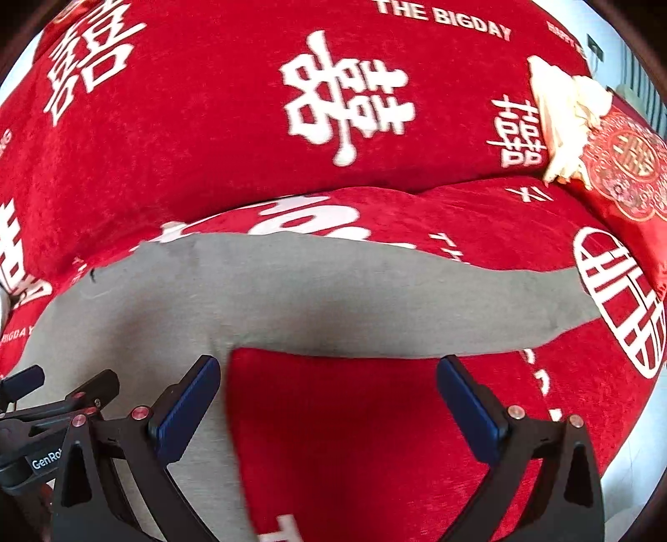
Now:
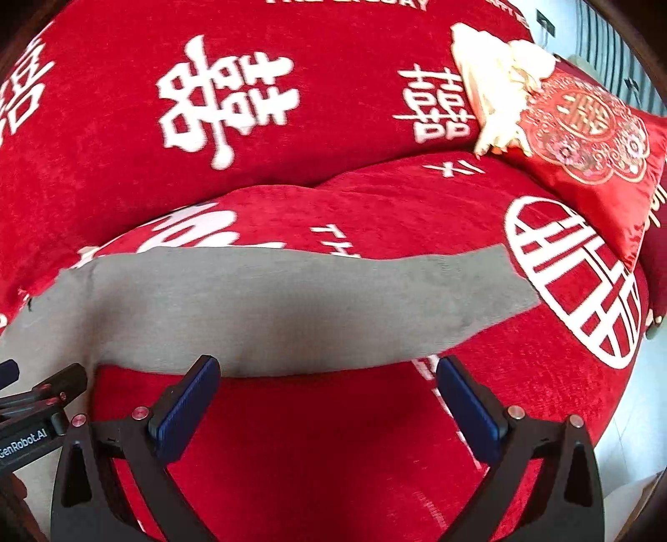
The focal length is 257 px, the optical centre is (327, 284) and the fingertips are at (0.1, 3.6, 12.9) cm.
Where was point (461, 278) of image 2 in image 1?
[549, 291]
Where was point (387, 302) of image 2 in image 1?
[501, 304]
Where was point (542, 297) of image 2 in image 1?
[600, 312]
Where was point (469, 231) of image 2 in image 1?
[550, 253]
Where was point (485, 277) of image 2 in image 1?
[565, 292]
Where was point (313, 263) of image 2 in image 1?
[447, 266]
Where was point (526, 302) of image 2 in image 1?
[591, 314]
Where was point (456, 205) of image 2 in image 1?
[538, 229]
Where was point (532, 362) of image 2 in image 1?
[594, 360]
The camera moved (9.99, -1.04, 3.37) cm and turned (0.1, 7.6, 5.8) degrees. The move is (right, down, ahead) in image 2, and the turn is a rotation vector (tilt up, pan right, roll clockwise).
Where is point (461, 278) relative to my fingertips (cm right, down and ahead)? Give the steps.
In image 1: (549, 291)
Lens distortion: too large to triangulate
Estimated depth ≈ 20.7 cm
Right of the camera ≈ 11.9 cm
Down from the camera ≈ -0.5 cm
From the fingertips = (right, down, depth) − fingertips = (11.9, -0.5, 20.7) − (0.1, 3.6, 12.9) = (11.8, -4.1, 7.8) cm
Between the fingers? no
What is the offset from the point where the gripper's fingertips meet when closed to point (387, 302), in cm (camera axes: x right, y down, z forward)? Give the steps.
In image 1: (501, 304)
Lens distortion: too large to triangulate
Estimated depth ≈ 19.9 cm
Right of the camera = (x − centre x) × depth ÷ focal length = (387 − 327) × 19.9 ÷ 257 = 4.6 cm
Down from the camera = (y − centre y) × depth ÷ focal length = (302 − 284) × 19.9 ÷ 257 = 1.4 cm
From the fingertips = (right, down, depth) − fingertips = (4.6, 1.4, 19.9) − (0.1, 3.6, 12.9) = (4.5, -2.2, 7.0) cm
Between the fingers? no
